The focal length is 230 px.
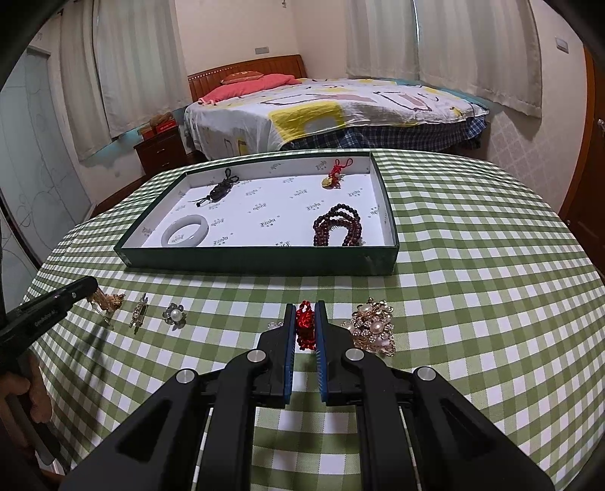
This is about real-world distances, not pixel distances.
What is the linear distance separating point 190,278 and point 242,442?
209 millimetres

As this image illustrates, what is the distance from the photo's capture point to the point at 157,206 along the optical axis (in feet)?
1.021

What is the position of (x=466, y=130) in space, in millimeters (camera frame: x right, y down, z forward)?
(900, -688, 930)

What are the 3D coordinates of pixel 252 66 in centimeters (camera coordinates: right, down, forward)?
(-59.4, -208.1, 191.4)

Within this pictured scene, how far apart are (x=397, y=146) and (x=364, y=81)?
1.217m

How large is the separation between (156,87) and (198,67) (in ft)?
1.635

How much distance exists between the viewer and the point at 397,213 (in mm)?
259

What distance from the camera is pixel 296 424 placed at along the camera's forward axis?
0.117 meters

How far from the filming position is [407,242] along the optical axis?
0.222 metres

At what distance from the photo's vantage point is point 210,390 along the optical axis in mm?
65

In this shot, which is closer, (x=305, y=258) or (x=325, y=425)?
(x=325, y=425)

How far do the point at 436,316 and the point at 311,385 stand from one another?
4.28 inches

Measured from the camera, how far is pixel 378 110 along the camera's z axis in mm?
623

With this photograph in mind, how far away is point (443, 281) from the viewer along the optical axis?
181mm

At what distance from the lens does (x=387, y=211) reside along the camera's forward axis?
0.706 feet

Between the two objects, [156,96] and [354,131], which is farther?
[156,96]

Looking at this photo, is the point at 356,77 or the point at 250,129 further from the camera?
the point at 356,77
